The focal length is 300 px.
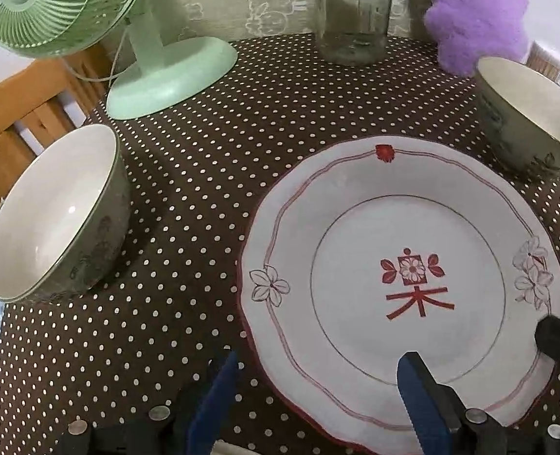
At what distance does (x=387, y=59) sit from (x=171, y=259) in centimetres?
30.8

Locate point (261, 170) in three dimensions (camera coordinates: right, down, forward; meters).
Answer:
(-0.013, -0.041, 0.210)

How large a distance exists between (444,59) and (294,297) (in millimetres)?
313

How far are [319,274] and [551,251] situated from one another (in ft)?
0.445

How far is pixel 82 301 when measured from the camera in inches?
6.85

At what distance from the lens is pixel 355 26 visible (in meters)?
0.235

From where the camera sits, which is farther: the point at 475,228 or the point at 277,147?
the point at 277,147

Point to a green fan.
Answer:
(85,10)

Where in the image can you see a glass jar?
(353,5)

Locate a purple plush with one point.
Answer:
[475,0]

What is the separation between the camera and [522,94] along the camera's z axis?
179mm

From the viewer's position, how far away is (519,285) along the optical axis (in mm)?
122

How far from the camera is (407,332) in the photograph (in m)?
0.132

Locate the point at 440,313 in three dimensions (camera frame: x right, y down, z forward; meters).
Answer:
(0.083, 0.043, 0.134)

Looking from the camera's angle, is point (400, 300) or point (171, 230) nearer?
point (400, 300)

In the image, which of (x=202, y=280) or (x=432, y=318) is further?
(x=202, y=280)

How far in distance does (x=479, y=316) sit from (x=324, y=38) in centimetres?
28.6

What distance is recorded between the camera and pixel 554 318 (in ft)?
0.290

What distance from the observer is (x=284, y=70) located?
29.1 centimetres

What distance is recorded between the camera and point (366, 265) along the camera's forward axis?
0.501ft
